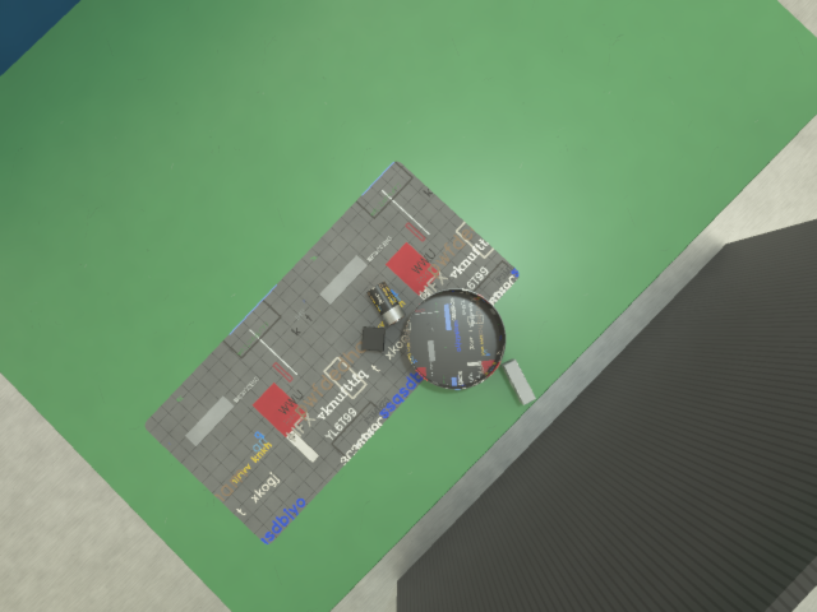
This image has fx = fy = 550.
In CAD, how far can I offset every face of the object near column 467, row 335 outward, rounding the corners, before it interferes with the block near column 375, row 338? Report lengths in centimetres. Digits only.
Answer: 3.1
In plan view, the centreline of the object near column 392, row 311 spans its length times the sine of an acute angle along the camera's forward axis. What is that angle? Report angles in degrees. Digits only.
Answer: 57
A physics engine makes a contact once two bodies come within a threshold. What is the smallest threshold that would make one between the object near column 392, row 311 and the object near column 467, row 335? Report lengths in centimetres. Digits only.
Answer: 0.7
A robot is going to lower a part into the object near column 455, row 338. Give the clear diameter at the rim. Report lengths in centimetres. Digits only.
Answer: 14.5
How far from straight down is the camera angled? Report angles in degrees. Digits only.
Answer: 3
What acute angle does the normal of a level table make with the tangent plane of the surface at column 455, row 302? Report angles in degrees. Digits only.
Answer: 90
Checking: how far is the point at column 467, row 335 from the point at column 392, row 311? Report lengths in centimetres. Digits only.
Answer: 12.4
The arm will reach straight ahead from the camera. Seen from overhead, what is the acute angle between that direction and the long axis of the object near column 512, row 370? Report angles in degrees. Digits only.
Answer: 29
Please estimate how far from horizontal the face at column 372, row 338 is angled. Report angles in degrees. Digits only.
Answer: 0
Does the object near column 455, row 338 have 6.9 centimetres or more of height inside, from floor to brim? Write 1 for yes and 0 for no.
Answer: 0
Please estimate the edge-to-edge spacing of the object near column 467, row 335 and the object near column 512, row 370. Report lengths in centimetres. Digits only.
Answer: 1.0
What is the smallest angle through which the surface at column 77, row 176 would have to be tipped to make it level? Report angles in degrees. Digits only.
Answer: 0
